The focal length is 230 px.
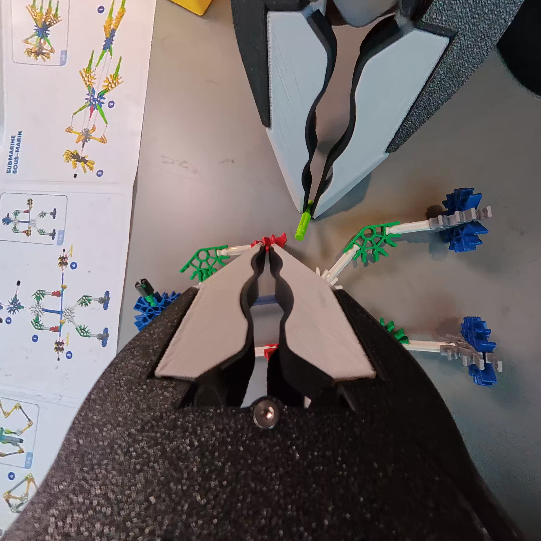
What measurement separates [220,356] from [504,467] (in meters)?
0.208

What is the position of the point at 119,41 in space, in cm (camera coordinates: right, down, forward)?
(-13.5, -20.4, 20.2)

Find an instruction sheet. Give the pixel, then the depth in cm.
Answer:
[58, 204], 20.5 cm

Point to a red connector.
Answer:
(273, 240)

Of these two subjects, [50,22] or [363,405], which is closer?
[363,405]

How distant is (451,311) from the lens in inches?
6.09

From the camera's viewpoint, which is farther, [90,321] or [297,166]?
[90,321]

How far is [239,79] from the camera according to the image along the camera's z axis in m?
0.185

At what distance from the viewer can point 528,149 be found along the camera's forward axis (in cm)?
15.1

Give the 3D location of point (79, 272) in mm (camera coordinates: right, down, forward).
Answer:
(-168, 2, 200)

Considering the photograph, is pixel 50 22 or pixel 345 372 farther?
pixel 50 22

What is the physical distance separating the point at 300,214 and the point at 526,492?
9.13 inches

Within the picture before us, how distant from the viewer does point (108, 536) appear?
3.7cm

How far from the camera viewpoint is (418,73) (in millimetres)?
84

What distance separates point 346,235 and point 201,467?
0.156 m

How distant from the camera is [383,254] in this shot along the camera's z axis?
0.501 ft

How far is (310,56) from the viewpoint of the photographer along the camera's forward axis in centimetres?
9.0

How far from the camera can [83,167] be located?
203 millimetres

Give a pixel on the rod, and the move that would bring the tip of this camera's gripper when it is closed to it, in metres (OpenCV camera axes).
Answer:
(303, 224), offset (0.022, -0.016, 0.001)

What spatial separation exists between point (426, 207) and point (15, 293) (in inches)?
13.90
